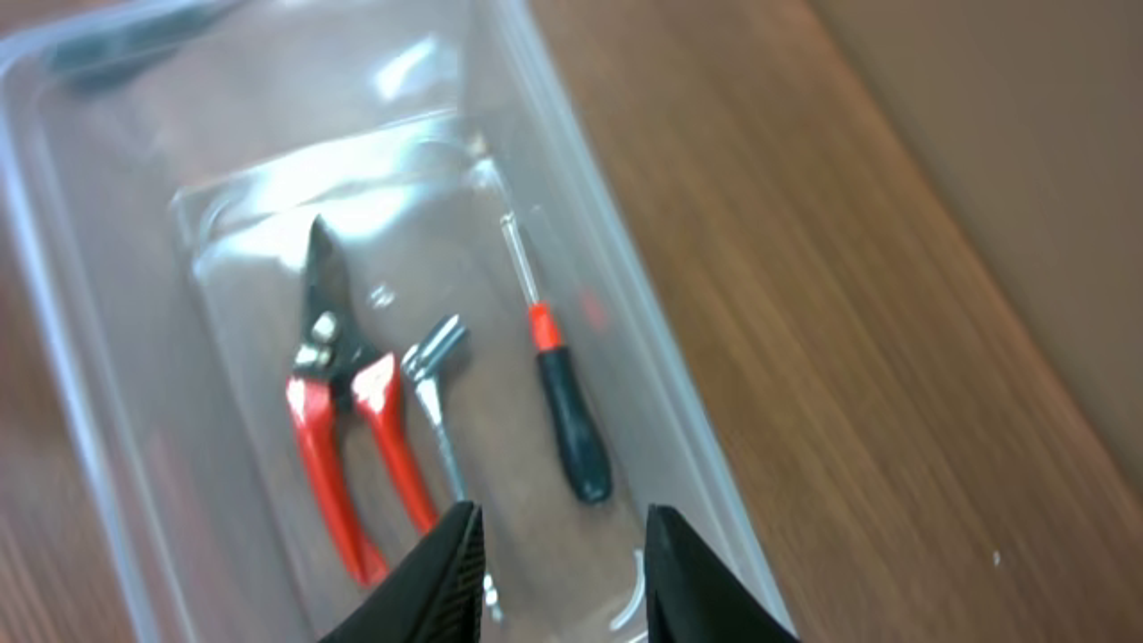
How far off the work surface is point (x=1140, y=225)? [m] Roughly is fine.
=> Its height is 0.08 m.
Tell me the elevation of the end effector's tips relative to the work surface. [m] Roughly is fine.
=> I'd estimate 0.20 m.
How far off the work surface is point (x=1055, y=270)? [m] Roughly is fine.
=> It's 0.03 m up.
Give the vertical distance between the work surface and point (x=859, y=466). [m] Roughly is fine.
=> Its height is 0.00 m.
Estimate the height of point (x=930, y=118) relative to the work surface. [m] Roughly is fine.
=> It's 0.02 m up.
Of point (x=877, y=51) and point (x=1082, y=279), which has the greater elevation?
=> Point (x=1082, y=279) is higher.
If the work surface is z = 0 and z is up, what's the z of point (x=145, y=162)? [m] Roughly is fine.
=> Its height is 0.00 m.
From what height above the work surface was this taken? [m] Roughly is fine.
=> It's 0.30 m up.
